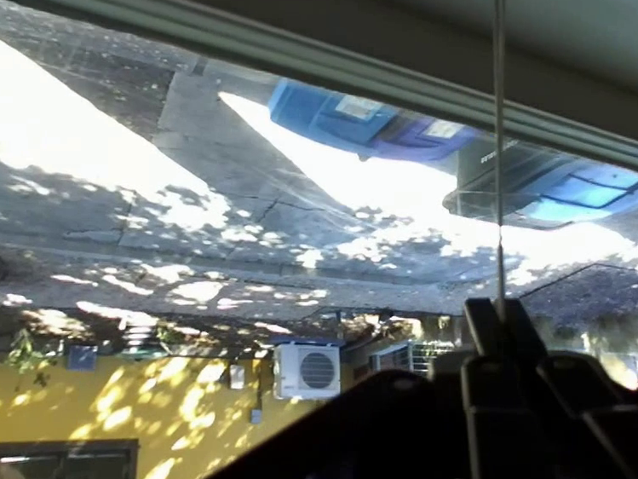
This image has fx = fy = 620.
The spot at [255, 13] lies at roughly 33.9 centimetres from the camera.
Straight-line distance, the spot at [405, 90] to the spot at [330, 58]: 5.4 centimetres.
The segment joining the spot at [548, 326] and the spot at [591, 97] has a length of 518.9 centimetres.
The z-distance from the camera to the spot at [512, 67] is 41.7 centimetres.
